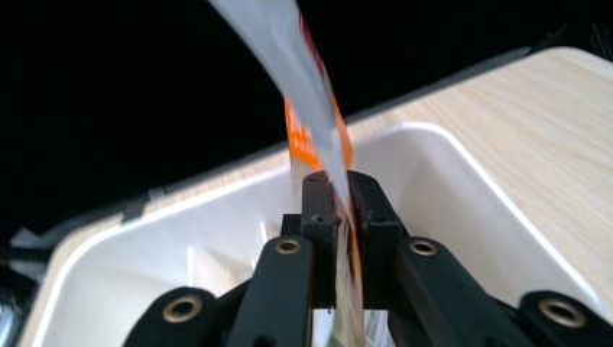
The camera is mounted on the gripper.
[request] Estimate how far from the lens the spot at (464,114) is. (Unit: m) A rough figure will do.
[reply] 0.32
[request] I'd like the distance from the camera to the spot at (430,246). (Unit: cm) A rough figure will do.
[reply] 7
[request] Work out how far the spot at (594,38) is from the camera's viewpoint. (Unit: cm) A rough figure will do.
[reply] 94
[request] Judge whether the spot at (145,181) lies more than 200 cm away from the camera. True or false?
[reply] false
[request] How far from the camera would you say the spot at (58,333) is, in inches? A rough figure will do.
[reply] 6
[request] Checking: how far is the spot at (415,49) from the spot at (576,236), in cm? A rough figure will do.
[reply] 87
